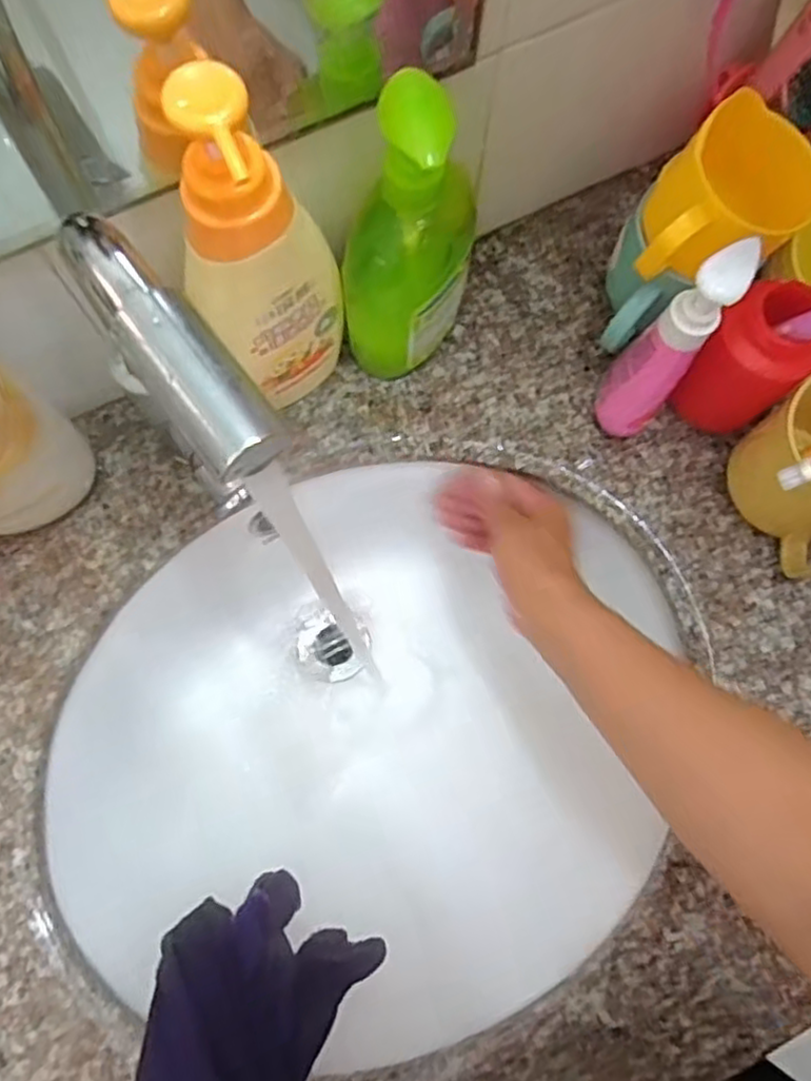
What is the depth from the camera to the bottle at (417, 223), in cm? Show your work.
Edges: (439, 81), (372, 377)
True size parallel to the image plane ~ 17.1 cm
Size in the image = sqrt((439 - 372)**2 + (377 - 81)**2) = 303 px
Focal length ~ 730 px
Distance from the camera = focal length * true size / size in the image = 730 * 17.1 / 303 = 41.2 cm
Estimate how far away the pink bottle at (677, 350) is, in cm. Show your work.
Edges: (756, 237), (603, 431)
True size parallel to the image plane ~ 14.2 cm
Size in the image = sqrt((756 - 603)**2 + (431 - 237)**2) = 247 px
Distance from the camera = focal length * true size / size in the image = 730 * 14.2 / 247 = 42.0 cm
